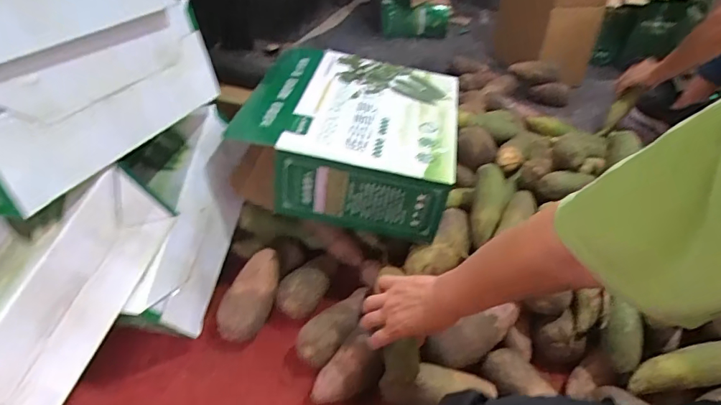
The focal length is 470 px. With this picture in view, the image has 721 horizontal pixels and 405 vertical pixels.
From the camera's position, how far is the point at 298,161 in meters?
0.71

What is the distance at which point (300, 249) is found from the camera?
2.867 feet

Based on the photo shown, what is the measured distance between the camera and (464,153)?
0.93 meters

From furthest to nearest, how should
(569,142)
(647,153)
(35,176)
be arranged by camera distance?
(569,142) > (35,176) > (647,153)

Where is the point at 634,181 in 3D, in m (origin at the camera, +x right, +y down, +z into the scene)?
(0.177, -0.014, 0.302)

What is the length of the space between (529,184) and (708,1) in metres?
1.08

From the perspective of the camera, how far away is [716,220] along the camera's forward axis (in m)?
0.25

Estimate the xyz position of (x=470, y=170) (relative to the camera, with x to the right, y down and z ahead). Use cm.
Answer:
(21.5, -6.2, 91.2)

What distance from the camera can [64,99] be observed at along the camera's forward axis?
0.52 m

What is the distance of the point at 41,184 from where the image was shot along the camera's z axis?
1.602 feet

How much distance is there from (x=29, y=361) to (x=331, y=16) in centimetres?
157.5

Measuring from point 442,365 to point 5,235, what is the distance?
23.42 inches

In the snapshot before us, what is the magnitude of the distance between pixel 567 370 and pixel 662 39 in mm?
1507

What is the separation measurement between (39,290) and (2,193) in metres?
0.12

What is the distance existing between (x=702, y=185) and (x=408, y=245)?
0.63 metres

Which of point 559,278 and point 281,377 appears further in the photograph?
point 281,377

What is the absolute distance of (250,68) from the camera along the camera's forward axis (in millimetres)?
1131

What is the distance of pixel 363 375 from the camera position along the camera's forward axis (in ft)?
2.21

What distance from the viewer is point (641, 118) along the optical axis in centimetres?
135.7

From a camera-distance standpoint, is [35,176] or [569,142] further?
[569,142]

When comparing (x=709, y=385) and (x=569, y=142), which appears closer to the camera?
(x=709, y=385)

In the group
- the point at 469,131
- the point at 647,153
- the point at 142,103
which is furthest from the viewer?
the point at 469,131

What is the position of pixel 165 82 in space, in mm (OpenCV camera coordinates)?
(-263, -162, 631)
